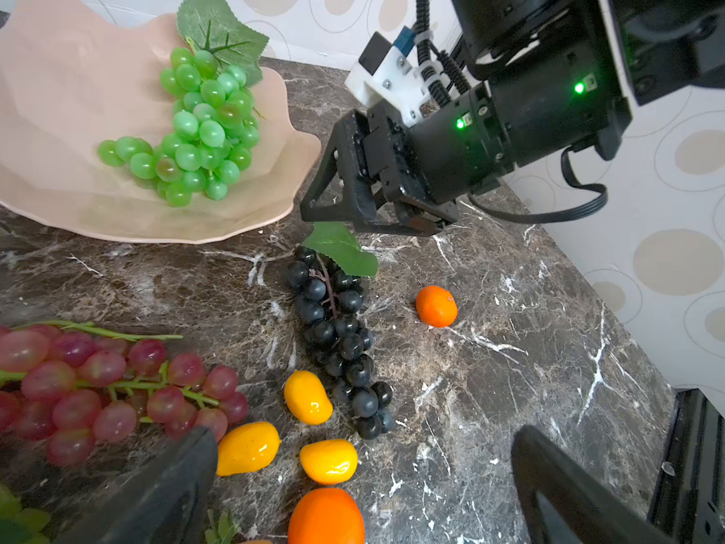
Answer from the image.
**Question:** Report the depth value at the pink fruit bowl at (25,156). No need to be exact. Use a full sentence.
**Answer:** The depth at the pink fruit bowl at (25,156) is 0.21 metres.

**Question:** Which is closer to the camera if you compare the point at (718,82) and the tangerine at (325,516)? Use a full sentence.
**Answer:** Out of the point at (718,82) and the tangerine at (325,516), closest to the camera is the point at (718,82).

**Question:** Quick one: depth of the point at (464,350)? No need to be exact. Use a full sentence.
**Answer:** Seen from the camera, the point at (464,350) lies at a depth of 0.33 metres.

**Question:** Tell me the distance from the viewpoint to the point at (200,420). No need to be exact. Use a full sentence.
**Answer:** The picture puts the point at (200,420) at a depth of 0.18 metres.

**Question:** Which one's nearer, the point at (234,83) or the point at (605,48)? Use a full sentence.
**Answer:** In the comparison between the point at (234,83) and the point at (605,48), the closer to the camera is the point at (605,48).

